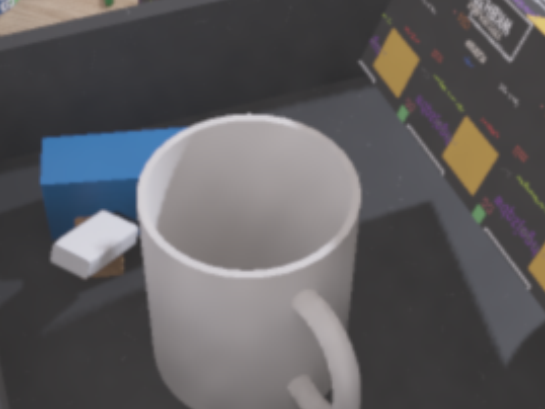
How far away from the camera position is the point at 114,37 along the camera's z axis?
0.554 meters

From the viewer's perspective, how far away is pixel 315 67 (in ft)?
2.015

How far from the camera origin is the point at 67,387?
0.494 meters

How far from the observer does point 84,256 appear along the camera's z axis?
48.5 centimetres

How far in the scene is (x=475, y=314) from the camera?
525 millimetres

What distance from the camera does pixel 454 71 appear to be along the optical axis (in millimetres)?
453
